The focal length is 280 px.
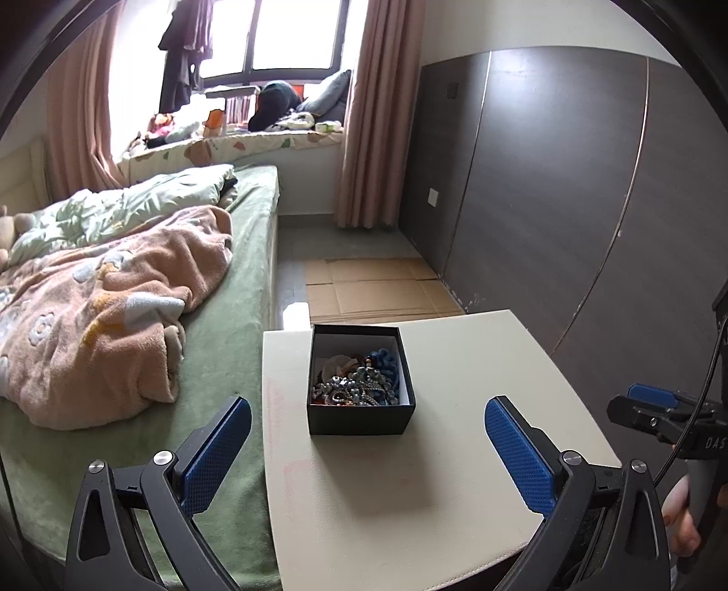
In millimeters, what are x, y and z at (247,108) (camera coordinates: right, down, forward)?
(-968, -1697, 1669)

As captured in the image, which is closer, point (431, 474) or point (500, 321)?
point (431, 474)

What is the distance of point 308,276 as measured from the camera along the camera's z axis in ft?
4.316

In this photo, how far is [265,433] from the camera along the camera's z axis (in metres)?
0.266

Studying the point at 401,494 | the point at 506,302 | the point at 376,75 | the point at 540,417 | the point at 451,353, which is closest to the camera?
the point at 401,494

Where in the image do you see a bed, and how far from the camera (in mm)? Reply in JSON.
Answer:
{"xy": [219, 364], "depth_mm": 328}

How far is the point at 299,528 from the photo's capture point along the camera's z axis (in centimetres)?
19.3

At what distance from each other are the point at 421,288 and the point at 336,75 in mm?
1584

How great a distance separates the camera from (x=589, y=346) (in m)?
0.590

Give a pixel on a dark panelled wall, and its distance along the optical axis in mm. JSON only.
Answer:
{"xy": [569, 205], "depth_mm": 604}

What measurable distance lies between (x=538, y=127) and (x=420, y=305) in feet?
2.894

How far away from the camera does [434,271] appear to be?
146.5 cm

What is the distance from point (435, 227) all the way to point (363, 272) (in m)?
0.453

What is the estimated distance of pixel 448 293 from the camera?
4.322 feet

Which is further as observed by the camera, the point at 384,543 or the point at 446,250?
the point at 446,250

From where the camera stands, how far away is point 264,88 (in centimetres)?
134.2

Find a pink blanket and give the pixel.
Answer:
(105, 318)

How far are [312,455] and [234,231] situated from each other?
602 mm

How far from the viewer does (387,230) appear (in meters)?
1.847

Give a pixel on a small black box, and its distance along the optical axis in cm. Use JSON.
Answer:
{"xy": [362, 421], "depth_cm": 26.1}

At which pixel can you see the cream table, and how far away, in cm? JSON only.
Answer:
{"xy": [455, 500], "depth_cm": 22.6}

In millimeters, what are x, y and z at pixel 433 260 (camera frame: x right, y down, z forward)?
(360, -297, 1456)

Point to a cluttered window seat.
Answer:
[255, 123]
